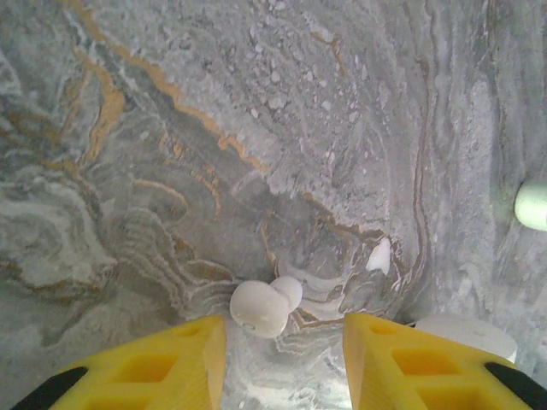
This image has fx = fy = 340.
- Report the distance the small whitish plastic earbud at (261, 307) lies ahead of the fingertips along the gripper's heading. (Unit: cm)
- 1.0 cm
